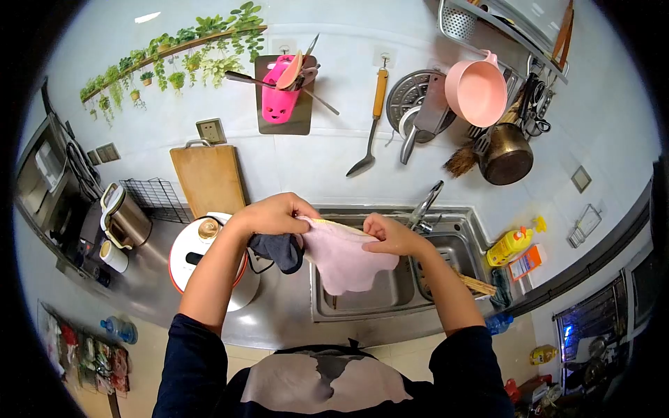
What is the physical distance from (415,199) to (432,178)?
0.386ft

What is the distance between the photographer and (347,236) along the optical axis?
392 millimetres

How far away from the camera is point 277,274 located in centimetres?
76.3

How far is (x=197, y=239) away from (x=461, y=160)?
834 millimetres

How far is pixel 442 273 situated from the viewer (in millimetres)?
357

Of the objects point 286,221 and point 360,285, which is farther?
point 360,285

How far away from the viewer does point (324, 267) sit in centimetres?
44.7

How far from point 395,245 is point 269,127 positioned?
45.6cm

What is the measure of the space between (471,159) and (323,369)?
691mm

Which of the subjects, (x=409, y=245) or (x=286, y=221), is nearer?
(x=286, y=221)

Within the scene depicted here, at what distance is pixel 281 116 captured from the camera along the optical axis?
1.509 feet

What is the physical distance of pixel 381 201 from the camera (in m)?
0.841

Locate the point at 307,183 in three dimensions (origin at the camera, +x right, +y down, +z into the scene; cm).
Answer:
(-11.5, -9.4, 73.0)

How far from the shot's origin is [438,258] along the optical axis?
376mm

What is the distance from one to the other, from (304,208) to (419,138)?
1.304 feet

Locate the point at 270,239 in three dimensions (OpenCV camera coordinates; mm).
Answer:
(-109, 45, 321)

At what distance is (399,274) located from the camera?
893 millimetres

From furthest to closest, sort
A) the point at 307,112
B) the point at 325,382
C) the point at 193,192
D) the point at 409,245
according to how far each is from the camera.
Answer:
the point at 193,192
the point at 307,112
the point at 409,245
the point at 325,382

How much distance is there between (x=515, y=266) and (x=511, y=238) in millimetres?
219

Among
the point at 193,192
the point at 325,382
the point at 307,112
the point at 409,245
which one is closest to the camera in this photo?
the point at 325,382

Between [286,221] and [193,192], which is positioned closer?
[286,221]

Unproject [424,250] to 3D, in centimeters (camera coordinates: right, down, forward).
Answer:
(16.0, 7.6, 38.5)

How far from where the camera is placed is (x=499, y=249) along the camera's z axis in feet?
2.401
